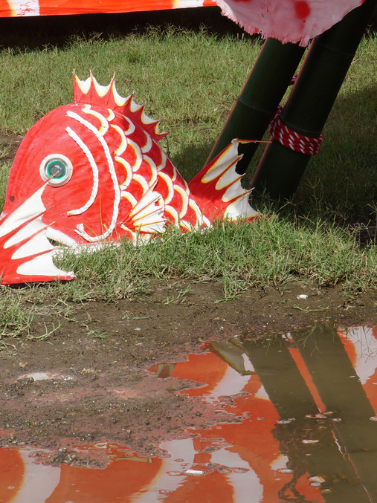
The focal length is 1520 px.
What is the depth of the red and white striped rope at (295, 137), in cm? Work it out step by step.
Opposite edges: (272, 119), (317, 151)
True size: about 27.7 cm
Size in the image = sqrt((317 - 272)^2 + (151 - 119)^2) = 55 px
Depth = focal length * true size / size in the image = 1520 * 27.7 / 55 = 765.5 cm
